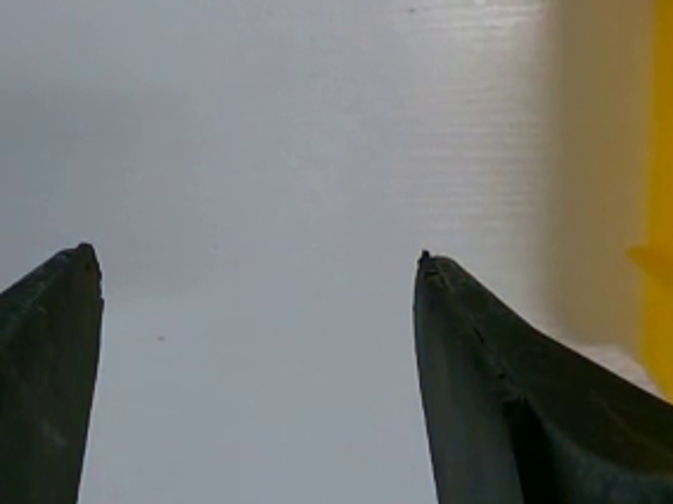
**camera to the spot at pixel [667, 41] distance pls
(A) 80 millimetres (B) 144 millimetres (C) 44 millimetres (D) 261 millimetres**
D

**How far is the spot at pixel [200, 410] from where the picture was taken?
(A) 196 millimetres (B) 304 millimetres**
B

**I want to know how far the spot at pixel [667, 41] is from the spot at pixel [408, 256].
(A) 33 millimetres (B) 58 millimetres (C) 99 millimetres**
C

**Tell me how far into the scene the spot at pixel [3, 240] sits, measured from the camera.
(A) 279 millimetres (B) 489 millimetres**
A

